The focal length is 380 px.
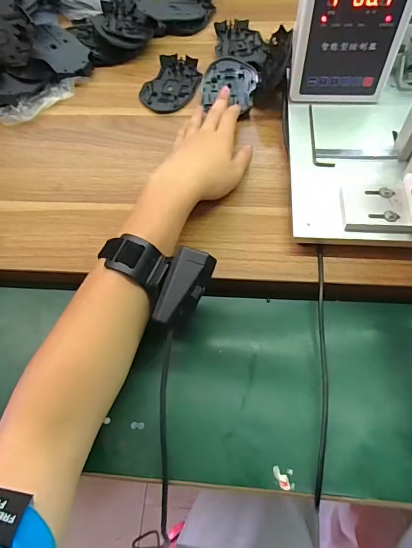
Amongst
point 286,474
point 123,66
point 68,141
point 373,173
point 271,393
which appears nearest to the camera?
point 286,474

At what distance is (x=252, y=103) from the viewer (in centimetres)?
50.9

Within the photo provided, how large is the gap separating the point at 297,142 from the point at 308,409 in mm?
290

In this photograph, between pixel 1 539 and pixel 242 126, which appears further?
pixel 242 126

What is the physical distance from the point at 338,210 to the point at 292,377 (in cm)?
17.0

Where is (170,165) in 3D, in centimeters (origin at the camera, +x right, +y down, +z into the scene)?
(-3.5, -10.6, 37.1)

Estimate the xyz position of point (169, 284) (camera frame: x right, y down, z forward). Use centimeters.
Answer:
(-3.2, 0.9, 32.6)

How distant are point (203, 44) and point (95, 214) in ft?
1.129

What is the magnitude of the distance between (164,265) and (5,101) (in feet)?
1.222

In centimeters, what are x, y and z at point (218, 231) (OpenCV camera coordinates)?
(1.4, -4.5, 40.6)

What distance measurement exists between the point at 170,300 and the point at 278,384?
0.423 feet

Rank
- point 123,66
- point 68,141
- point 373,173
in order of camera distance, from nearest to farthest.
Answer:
point 373,173, point 68,141, point 123,66

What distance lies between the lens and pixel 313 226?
0.374 m

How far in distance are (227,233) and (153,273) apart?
109 millimetres

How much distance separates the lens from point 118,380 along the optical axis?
0.325 metres

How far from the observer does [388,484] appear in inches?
12.08

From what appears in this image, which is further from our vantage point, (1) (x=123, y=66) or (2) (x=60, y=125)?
(1) (x=123, y=66)

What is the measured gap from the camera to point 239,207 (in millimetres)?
425

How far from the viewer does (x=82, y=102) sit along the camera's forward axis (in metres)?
0.541

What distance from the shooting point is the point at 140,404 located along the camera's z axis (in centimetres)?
35.2

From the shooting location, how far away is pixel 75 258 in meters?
0.402

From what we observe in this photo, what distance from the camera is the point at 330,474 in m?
0.311

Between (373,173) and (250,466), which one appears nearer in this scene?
(250,466)
